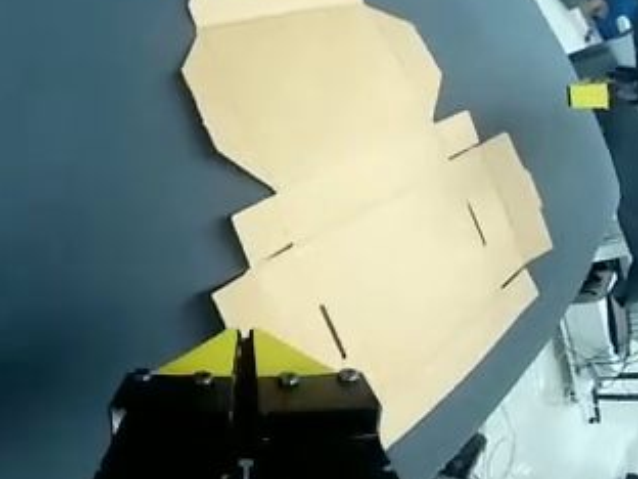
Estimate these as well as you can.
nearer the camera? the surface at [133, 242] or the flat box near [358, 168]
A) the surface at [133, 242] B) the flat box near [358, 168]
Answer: A)
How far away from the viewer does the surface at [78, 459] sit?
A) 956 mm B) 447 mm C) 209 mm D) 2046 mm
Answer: C)
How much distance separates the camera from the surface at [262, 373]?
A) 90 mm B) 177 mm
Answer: A)
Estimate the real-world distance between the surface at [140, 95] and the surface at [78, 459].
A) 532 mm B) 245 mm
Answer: B)
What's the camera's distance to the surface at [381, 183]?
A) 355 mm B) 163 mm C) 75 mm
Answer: A)
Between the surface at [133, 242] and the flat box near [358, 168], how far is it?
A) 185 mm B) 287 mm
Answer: A)
